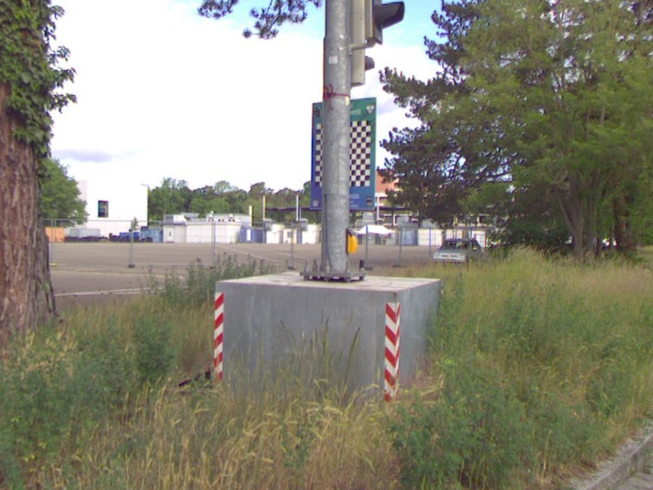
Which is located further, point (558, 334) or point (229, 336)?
point (558, 334)

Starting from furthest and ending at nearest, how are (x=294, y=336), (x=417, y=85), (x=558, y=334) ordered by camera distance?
(x=417, y=85) > (x=558, y=334) > (x=294, y=336)

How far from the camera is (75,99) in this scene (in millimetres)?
7410

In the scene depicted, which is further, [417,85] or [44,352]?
[417,85]

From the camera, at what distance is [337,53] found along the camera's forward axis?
20.4 ft

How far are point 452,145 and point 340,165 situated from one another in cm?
3801

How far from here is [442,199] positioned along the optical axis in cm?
4186

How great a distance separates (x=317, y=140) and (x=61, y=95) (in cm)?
260

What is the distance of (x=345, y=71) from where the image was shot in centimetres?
625

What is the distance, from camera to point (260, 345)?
579 cm

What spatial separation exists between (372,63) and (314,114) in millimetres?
660

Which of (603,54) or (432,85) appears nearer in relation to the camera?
(603,54)

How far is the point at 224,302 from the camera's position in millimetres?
5911

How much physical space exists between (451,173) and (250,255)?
3388cm

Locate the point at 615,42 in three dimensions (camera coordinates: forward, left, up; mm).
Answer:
(32856, -11308, 7698)

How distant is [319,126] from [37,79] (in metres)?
2.61

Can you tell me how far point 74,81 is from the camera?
24.5 feet

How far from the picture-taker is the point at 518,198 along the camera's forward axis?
3703 cm

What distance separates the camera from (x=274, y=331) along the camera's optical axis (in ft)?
18.9

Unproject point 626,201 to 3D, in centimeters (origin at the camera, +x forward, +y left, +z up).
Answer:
(3685, -1307, 189)

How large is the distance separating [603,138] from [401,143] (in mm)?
10304

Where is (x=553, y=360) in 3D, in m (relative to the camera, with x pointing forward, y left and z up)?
(6.87, -1.86, -0.91)

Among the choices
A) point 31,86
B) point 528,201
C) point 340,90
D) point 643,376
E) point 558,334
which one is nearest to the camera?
point 340,90
